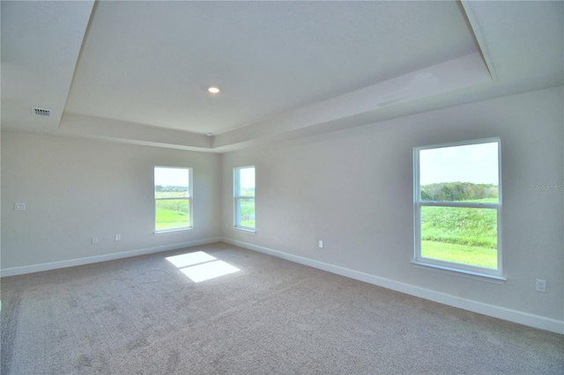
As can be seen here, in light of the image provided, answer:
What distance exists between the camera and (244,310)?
9.53ft

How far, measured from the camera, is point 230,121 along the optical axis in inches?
179

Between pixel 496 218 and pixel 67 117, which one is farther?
pixel 67 117

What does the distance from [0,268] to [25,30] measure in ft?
14.2

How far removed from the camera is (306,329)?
251cm

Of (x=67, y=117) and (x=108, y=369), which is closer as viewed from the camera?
(x=108, y=369)

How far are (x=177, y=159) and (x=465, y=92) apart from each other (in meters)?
5.42

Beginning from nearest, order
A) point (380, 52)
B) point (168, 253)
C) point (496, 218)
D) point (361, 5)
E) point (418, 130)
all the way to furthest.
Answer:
point (361, 5), point (380, 52), point (496, 218), point (418, 130), point (168, 253)

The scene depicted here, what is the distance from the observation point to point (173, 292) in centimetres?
341

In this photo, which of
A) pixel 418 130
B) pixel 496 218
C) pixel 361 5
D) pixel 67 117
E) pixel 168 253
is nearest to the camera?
pixel 361 5

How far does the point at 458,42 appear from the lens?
2.12m

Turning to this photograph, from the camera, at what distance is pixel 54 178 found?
14.5 ft

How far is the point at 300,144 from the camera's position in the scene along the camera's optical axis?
4.71m

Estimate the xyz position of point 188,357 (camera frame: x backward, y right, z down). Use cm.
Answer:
(-209, -77, 140)

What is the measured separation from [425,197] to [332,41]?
2.30 metres

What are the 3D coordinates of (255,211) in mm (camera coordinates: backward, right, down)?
(-5785, -611, 551)

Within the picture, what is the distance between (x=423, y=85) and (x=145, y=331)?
12.3ft

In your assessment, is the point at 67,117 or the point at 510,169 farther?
the point at 67,117

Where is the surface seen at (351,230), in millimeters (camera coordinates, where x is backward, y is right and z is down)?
(-3967, 1079, 667)

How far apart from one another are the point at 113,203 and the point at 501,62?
600 cm

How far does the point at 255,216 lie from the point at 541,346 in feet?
15.2

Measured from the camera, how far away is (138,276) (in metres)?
4.03

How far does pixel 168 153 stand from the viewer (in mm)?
5730
